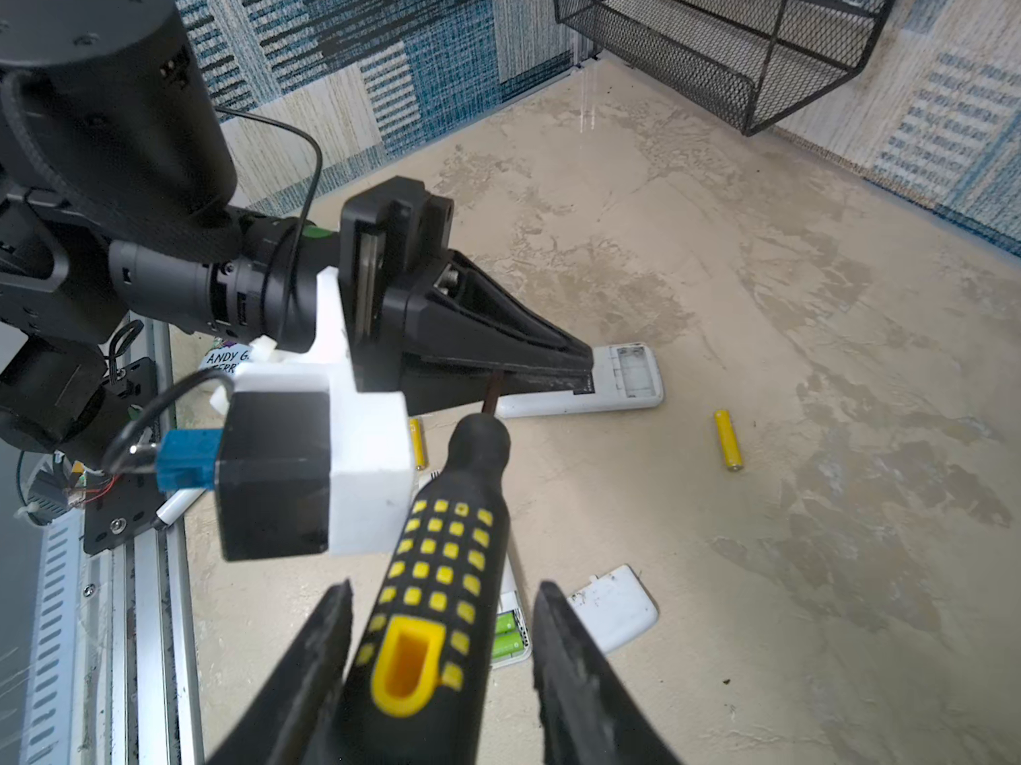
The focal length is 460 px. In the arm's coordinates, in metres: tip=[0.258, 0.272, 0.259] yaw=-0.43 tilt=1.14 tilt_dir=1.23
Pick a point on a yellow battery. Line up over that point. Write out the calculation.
Yellow battery: pixel (721, 416)
Spot straight below the gripper: (438, 615)
Gap right in the picture ≈ 0.174 m
Gap up in the picture ≈ 0.157 m
Picture right, in the arm's axes = (cos(yaw), sin(yaw)) = (cos(-0.43), sin(-0.43)) = (0.909, -0.417)
Picture up, in the arm's axes = (-sin(yaw), cos(yaw)) = (0.417, 0.909)
Move = gap right × picture right + gap up × picture up = 0.174 × (0.909, -0.417) + 0.157 × (0.417, 0.909) = (0.224, 0.070) m
New position = tip + move = (0.258, 0.272) + (0.224, 0.070) = (0.482, 0.342) m
Distance to move = √(0.224² + 0.070²) = 0.235 m
Lined up before the move (within 0.02 m)? 0.235 ≥ 0.02, so no
